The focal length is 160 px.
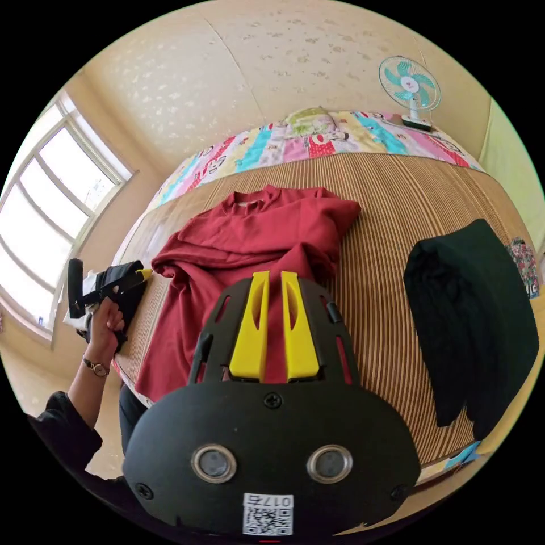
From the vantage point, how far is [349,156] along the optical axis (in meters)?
0.498

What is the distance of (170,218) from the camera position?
0.767 meters

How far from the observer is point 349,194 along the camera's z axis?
412 mm

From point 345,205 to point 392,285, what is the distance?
20.3cm

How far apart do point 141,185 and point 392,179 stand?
2461 mm

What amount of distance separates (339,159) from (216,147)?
4.263ft

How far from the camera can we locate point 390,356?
0.221m

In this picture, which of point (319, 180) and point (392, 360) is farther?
point (319, 180)

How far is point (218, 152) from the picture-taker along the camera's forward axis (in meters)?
1.066

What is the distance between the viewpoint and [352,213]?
0.332 m

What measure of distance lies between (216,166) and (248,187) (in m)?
0.544

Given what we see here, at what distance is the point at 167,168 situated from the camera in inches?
61.69

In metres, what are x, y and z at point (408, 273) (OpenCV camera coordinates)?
(0.250, -0.006, 0.232)

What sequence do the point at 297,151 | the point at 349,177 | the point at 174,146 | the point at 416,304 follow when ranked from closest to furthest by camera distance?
the point at 416,304
the point at 349,177
the point at 297,151
the point at 174,146

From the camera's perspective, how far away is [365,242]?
0.331 metres

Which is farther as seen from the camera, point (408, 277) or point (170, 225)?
point (170, 225)

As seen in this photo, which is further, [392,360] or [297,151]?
[297,151]

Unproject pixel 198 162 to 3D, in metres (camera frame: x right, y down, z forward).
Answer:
(-0.681, -1.054, 1.159)

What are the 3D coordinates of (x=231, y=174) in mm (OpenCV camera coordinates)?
(-221, -551, 742)

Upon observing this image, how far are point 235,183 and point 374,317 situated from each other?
2.479 feet

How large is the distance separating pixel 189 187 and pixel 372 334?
1188 mm

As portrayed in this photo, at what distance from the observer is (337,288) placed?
312 mm

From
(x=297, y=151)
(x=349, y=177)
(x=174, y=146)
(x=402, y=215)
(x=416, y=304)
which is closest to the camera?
(x=416, y=304)
